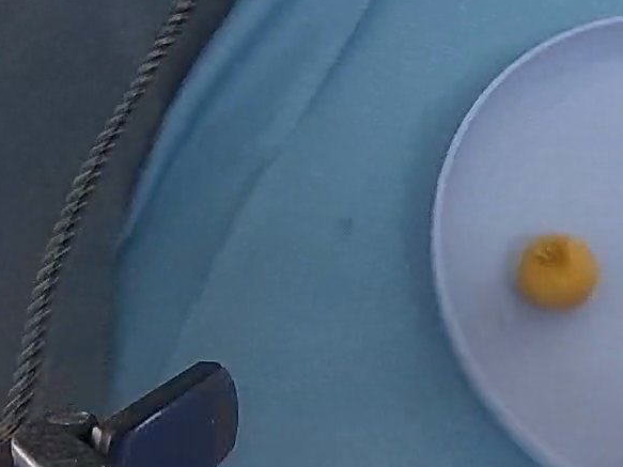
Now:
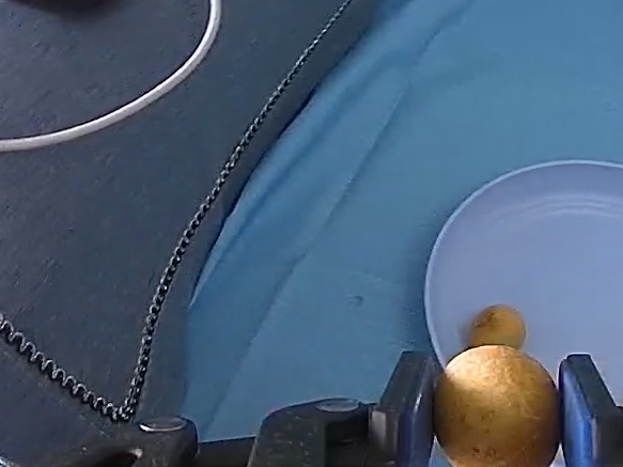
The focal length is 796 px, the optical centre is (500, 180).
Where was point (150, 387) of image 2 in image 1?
[50, 383]
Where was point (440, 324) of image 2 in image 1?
[456, 258]
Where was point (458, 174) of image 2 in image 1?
[493, 31]
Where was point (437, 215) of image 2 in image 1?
[462, 92]
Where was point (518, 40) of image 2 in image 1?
out of view
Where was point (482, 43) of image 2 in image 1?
out of view
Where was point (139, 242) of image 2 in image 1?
[8, 188]
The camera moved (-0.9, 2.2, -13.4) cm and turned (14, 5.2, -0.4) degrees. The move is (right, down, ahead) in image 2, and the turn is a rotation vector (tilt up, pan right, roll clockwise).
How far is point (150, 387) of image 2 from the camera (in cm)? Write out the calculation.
Same point in image 1: (50, 383)
Lens distortion: too large to triangulate
Depth by eye ≈ 31.2 cm
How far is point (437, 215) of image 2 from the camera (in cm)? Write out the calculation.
Same point in image 1: (462, 92)
Lens distortion: small
Without the rotation = (462, 92) rotated by (-14, -5.2, 0.4) degrees = (388, 287)
Shift in y = 287 − 215 = 72 px
Pixels from centre = 287 − 180 = 107 px
Depth = (focal length × move down − pixels from centre × move ahead) / shift = (796 × 2.2 − 107 × (-13.4)) / 72 = (1751.2 − (-1433.8)) / 72 = 3185 / 72 = 44.2 cm
